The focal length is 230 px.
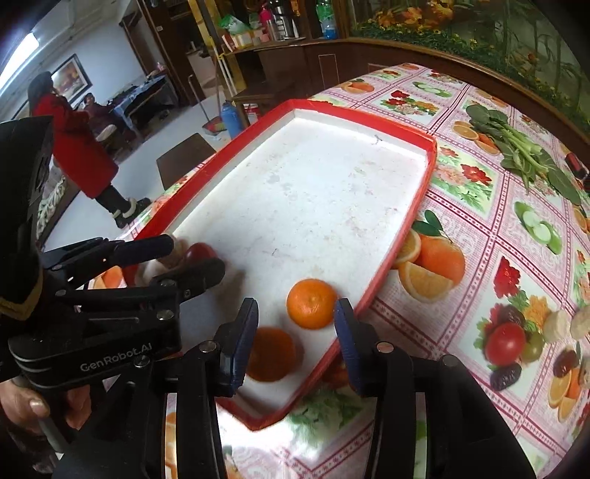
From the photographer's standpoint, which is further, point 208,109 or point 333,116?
point 208,109

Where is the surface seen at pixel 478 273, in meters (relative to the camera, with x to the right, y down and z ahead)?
(0.150, 0.023, 0.138)

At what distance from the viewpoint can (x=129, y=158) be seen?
229.3 centimetres

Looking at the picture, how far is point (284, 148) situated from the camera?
0.252 m

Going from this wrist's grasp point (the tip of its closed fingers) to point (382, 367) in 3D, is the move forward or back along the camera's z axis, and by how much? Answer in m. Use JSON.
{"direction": "back", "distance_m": 0.065}

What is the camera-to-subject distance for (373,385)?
0.060 meters

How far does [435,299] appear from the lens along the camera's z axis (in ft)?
0.456

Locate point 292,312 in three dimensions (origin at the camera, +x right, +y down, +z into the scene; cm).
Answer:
(0.0, 4.1, 13.6)

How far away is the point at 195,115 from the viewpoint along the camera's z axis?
2.406m

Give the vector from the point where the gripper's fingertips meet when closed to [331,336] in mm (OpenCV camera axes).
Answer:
(24, 24, 12)

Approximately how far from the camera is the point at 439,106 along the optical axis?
27.2cm

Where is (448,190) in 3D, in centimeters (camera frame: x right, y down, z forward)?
(15.6, -5.5, 18.4)

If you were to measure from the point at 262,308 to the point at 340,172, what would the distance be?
148 mm

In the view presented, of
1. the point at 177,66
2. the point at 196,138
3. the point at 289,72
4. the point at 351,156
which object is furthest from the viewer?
the point at 177,66

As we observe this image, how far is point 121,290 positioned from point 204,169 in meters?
0.173

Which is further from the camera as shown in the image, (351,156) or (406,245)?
(351,156)

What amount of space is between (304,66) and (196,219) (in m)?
1.336

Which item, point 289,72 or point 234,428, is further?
point 289,72

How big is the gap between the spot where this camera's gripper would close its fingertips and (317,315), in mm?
14

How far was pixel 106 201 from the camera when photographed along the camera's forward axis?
1.220 meters

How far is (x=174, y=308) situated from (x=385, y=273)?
0.118 metres

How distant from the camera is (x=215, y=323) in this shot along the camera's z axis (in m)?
0.159

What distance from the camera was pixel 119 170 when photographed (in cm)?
218.7

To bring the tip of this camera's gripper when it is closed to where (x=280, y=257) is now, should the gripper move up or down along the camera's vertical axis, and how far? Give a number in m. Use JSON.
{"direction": "up", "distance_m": 0.028}

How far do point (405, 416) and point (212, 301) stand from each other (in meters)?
0.159

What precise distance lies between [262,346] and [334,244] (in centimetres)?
9.6

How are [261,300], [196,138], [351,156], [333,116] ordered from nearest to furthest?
[261,300] → [351,156] → [333,116] → [196,138]
